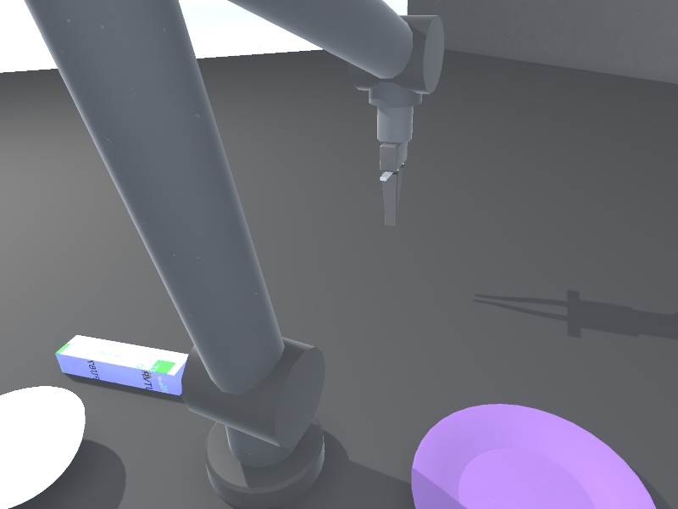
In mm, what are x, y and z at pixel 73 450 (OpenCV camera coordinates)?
(-300, 222, 550)

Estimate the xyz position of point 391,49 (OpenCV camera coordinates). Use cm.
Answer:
(6.6, -25.8, 61.4)

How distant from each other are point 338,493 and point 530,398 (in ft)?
0.981

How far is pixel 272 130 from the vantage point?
6.608 ft

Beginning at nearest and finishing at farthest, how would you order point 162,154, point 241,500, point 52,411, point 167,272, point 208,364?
point 162,154 < point 167,272 < point 208,364 < point 241,500 < point 52,411

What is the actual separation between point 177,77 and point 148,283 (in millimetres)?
738

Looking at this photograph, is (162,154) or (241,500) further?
(241,500)

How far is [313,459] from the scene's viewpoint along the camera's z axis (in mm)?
550

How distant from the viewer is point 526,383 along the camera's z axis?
0.694 meters

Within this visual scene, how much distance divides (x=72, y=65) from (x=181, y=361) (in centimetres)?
49.8

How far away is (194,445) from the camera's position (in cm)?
61.3

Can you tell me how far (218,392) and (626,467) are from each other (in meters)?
0.457

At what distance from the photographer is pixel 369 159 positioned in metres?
1.636

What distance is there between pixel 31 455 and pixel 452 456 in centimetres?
51.6

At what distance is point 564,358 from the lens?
2.424ft

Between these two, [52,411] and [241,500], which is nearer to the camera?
[241,500]

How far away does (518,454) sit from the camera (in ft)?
1.919

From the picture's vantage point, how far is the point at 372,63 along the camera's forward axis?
620mm

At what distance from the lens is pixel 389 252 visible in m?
1.051

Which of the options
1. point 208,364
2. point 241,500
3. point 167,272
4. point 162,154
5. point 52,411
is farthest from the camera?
point 52,411

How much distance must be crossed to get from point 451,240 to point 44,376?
0.813 meters

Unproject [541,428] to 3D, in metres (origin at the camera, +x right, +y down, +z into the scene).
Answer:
(0.251, 0.216, 0.603)
